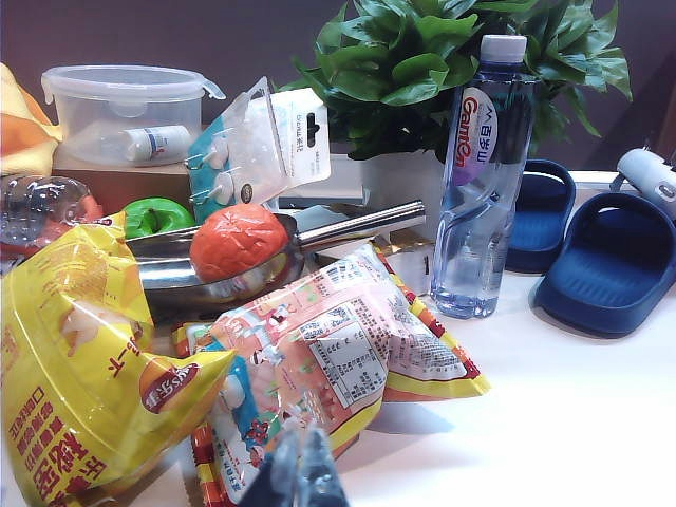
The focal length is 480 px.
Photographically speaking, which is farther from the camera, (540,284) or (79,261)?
(540,284)

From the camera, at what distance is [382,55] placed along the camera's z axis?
1.257 ft

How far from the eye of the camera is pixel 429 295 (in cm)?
46.4

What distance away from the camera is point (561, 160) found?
0.763 meters

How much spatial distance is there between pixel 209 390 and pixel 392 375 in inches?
4.11

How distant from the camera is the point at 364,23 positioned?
40.0 cm

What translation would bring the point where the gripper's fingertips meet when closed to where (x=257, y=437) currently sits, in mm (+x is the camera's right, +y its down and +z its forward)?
(-37, 61, 158)

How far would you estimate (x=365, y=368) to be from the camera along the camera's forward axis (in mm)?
274

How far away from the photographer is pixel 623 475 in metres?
0.290

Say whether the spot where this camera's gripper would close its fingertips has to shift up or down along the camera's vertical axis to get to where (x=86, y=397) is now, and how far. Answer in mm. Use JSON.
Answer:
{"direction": "down", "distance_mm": 29}

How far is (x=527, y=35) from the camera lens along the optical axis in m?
0.389

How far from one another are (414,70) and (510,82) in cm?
7.0

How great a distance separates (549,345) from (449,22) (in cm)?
26.8

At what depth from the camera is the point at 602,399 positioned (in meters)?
0.347

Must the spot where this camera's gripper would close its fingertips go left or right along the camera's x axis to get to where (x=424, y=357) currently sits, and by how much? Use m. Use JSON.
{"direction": "right", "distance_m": 0.056}

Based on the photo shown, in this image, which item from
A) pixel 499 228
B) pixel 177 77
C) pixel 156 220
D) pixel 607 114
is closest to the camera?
pixel 499 228

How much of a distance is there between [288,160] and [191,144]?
193mm

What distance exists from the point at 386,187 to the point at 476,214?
11.8 cm

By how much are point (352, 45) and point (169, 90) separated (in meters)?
0.204

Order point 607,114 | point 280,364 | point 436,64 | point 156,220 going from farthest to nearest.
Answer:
1. point 607,114
2. point 156,220
3. point 436,64
4. point 280,364

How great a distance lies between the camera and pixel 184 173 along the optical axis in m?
0.497

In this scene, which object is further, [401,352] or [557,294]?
[557,294]

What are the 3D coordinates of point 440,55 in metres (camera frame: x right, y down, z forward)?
(0.072, -0.147, 0.360)

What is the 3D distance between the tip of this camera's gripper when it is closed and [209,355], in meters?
0.168

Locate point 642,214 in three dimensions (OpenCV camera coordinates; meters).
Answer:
(0.308, -0.038, 0.498)

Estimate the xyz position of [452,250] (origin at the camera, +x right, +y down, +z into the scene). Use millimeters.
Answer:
(94, -1, 416)

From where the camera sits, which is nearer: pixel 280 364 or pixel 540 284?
pixel 280 364
